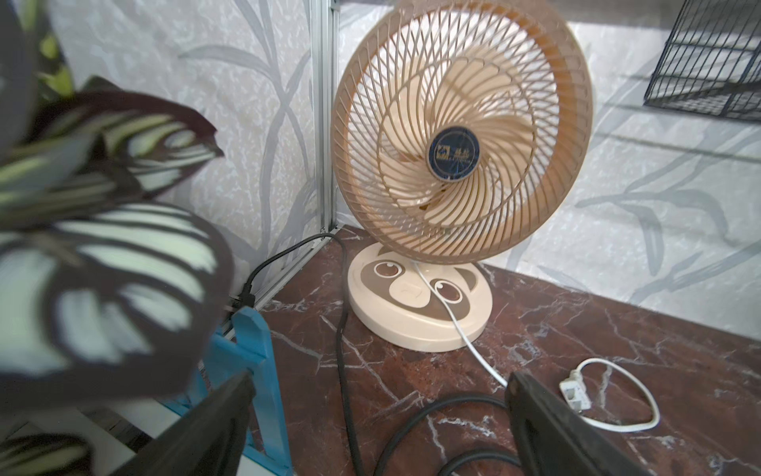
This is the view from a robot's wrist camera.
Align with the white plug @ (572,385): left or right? Right.
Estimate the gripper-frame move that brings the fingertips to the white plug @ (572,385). Right 8.1 inches, then down 6.8 inches, then forward 4.8 inches.
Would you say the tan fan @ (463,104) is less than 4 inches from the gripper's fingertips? No.
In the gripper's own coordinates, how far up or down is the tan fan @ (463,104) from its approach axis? Up 3.1 inches.
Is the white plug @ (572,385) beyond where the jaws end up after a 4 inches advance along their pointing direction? Yes.
